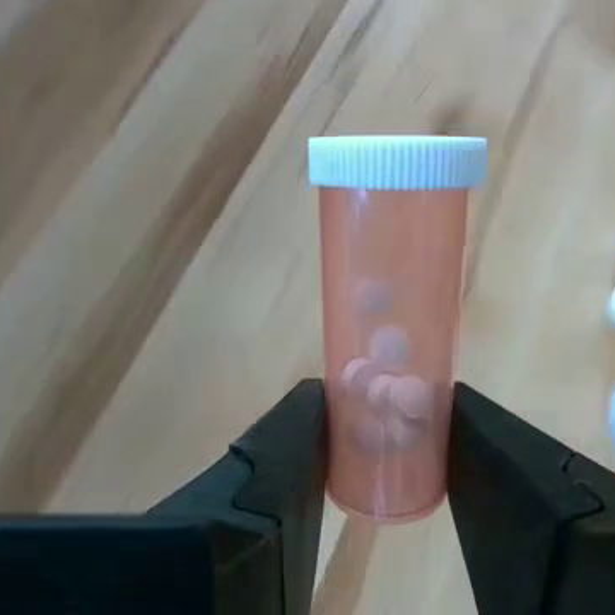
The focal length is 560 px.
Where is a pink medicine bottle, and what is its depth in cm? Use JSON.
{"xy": [393, 180], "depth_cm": 7.8}
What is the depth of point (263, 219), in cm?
20.3
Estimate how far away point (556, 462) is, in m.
0.07
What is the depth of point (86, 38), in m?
0.19
